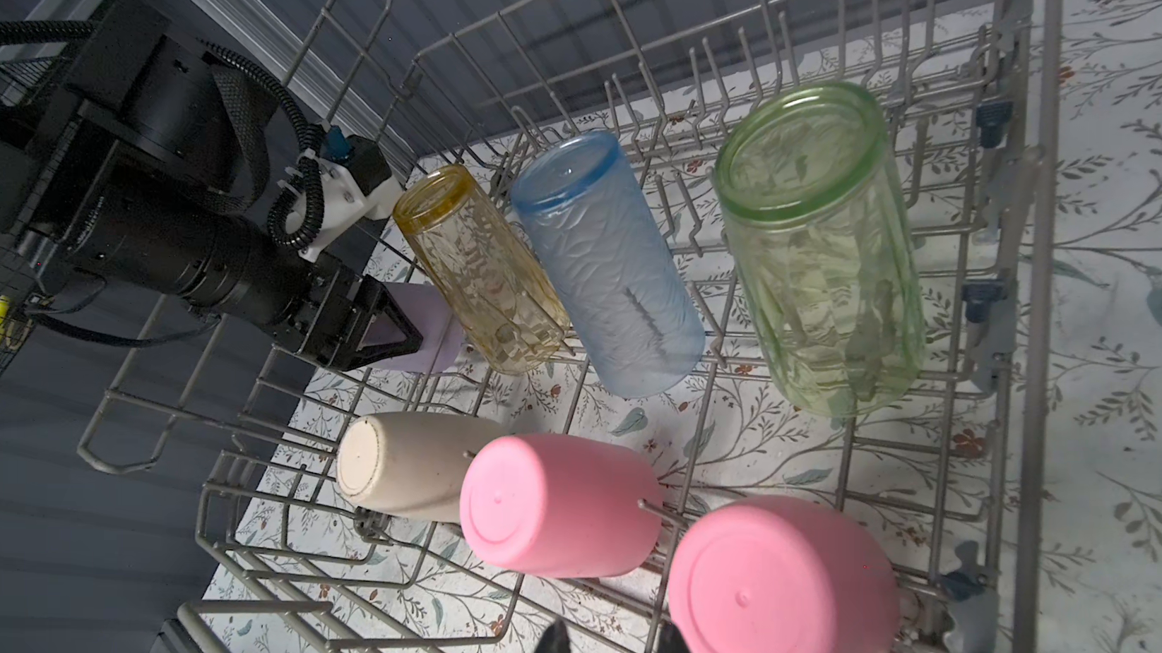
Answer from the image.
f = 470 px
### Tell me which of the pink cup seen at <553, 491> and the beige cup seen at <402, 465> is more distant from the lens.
The beige cup, by depth.

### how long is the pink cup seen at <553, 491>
3.6 inches end to end.

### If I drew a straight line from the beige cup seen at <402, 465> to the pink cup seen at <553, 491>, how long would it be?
4.9 inches

